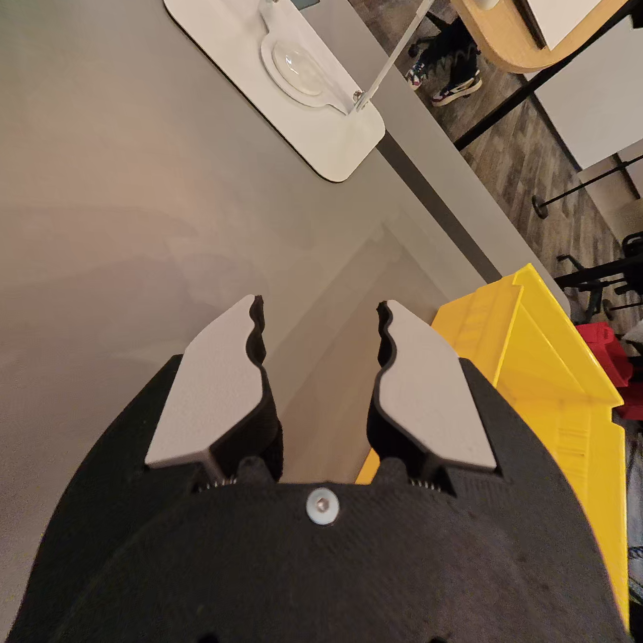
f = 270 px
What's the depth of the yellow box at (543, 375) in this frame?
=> 33.0 centimeters
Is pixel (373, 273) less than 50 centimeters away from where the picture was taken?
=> yes
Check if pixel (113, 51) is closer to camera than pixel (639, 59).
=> yes
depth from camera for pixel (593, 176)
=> 389.9 centimeters
